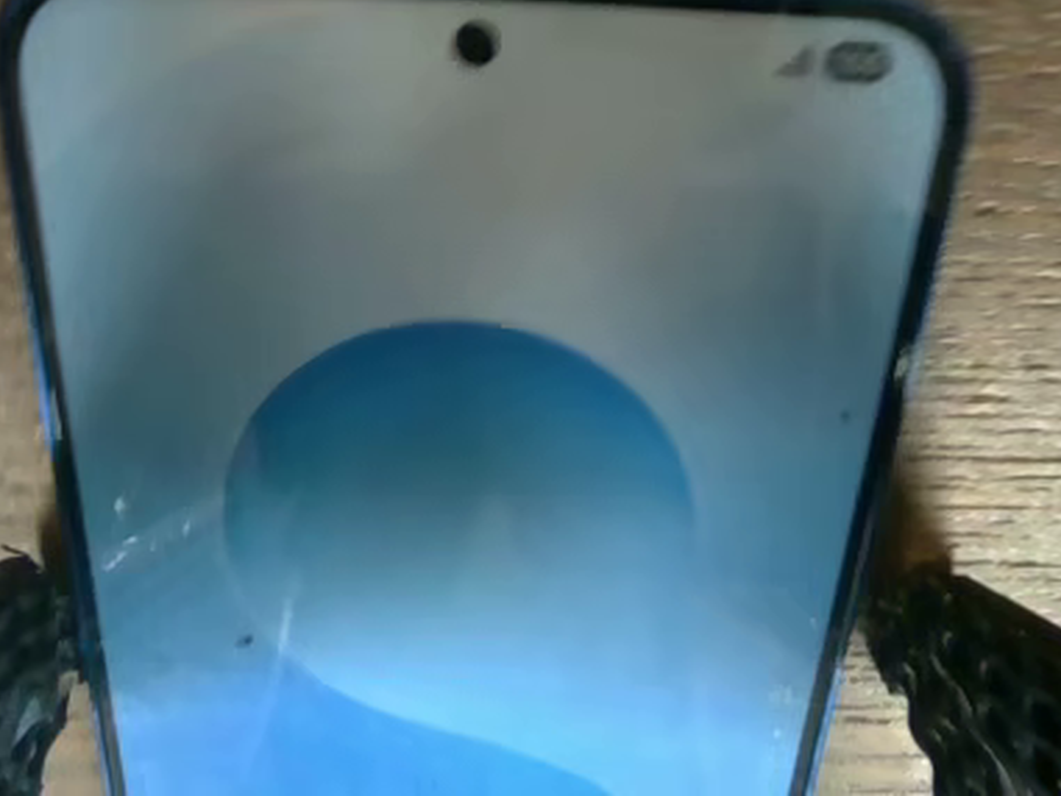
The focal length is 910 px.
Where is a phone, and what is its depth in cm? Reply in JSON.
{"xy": [480, 235], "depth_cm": 7.3}
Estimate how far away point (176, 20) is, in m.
0.068
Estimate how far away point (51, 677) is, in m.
0.098
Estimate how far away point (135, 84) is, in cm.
6.9
